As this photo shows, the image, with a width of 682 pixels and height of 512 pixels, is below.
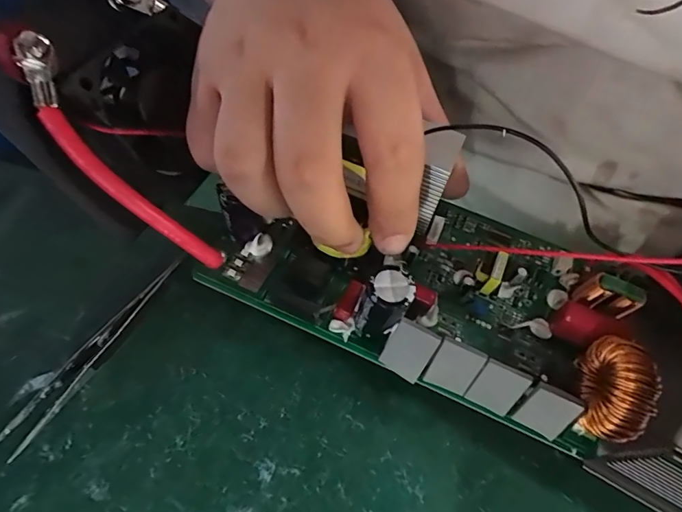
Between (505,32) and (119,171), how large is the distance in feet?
0.591

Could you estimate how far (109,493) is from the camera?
0.175 meters

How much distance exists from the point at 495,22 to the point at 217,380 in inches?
8.10

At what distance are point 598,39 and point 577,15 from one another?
0.013m

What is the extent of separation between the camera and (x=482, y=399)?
0.182m

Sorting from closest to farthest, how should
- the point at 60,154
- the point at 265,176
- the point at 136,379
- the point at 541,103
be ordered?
the point at 265,176 → the point at 60,154 → the point at 136,379 → the point at 541,103

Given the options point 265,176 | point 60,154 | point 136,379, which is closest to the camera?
point 265,176

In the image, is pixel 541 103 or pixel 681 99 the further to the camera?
pixel 541 103

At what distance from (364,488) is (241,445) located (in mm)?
53

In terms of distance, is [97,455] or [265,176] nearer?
[265,176]

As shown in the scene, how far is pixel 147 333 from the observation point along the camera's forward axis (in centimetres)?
20.3

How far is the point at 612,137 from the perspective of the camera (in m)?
0.208

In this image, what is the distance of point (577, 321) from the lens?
0.619 feet

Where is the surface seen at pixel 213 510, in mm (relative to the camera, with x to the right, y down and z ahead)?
(-50, 99, 174)

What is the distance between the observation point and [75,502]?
17.3 centimetres

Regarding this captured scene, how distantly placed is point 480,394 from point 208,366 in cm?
11.9

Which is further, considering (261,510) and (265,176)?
(261,510)

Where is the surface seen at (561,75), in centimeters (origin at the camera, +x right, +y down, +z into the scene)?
(10.3, -8.4, 20.7)

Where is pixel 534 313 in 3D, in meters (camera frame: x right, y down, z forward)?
(0.090, 0.027, 0.208)

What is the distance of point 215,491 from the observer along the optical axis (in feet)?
0.582

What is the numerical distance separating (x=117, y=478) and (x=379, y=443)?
0.349 feet

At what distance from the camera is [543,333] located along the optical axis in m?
0.202

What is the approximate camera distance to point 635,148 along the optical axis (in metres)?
0.205
